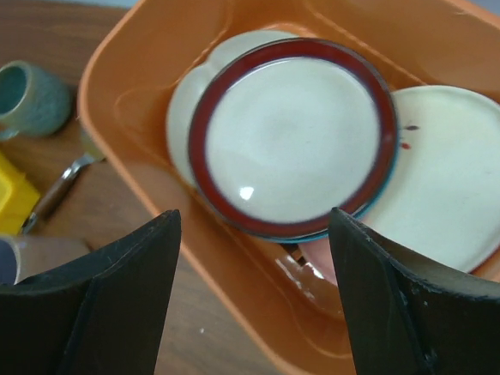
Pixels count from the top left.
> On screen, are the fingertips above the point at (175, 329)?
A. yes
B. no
A
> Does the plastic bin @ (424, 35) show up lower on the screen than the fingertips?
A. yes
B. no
B
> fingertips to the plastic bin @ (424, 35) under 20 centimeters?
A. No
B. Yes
A
